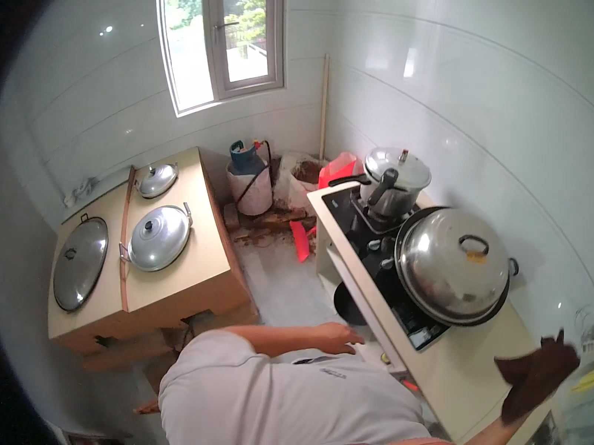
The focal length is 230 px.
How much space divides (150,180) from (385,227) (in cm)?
147.4

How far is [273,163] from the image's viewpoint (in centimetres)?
201.6

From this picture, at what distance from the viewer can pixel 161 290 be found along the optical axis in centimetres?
93.0

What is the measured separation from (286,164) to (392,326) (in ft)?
4.760

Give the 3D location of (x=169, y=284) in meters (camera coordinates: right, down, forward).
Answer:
(-0.623, 0.295, 0.957)

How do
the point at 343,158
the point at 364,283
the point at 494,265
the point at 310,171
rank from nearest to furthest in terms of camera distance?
1. the point at 494,265
2. the point at 364,283
3. the point at 343,158
4. the point at 310,171

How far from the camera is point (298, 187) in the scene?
5.759ft

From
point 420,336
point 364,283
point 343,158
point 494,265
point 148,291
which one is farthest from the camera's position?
point 343,158

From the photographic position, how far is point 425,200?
911 mm

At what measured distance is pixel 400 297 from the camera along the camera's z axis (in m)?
0.700

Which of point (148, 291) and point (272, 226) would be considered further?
point (272, 226)

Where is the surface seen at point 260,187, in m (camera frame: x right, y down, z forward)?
(-0.278, -0.262, 1.700)

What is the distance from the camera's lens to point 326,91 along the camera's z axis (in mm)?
1637

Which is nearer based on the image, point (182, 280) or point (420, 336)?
point (420, 336)

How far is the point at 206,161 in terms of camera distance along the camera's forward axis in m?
1.753

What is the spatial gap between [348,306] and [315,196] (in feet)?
2.417

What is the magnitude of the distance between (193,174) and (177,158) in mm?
359

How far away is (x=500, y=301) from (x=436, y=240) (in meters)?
0.327

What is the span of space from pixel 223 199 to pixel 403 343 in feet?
5.639

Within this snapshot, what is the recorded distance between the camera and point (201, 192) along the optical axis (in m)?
1.287

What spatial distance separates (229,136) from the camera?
5.689ft

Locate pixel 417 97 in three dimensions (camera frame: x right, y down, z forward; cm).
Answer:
(53.7, -58.5, 83.1)

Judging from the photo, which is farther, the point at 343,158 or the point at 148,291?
the point at 343,158
